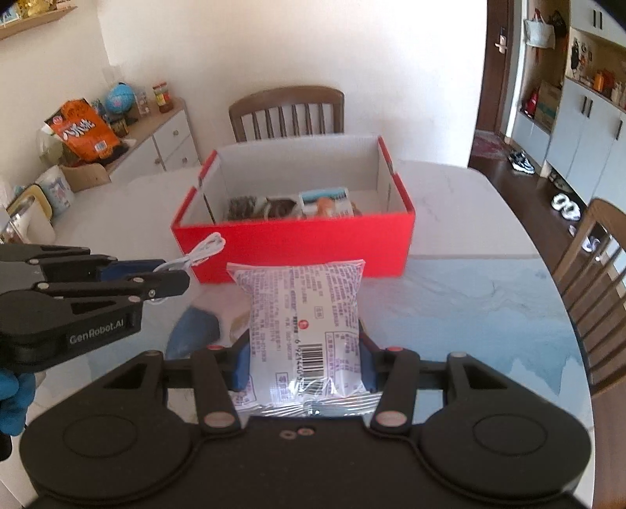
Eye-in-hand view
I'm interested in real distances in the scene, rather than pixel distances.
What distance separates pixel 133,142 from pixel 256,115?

49 centimetres

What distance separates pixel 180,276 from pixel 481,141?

296 centimetres

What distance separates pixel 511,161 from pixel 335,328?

273 centimetres

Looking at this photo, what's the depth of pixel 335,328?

12 centimetres

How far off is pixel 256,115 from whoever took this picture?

104 centimetres

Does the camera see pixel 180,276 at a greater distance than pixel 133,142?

Nope

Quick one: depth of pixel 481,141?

224 centimetres

